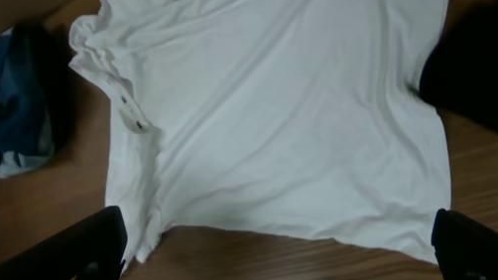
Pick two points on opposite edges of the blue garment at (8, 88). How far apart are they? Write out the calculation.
Actual size ≈ 21.0 cm
Edges: (8, 36), (8, 151)
Size in pixels = 151 − 36 = 115 px
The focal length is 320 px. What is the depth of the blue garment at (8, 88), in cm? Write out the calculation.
Distance from the camera = focal length × actual size / size in pixels = 320 × 21.0 / 115 = 58.4 cm
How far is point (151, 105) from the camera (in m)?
0.568
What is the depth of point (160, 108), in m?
0.561
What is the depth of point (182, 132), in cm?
54.2
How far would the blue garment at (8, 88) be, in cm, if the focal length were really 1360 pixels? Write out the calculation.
Distance from the camera = focal length × actual size / size in pixels = 1360 × 21.0 / 115 = 248.3 cm
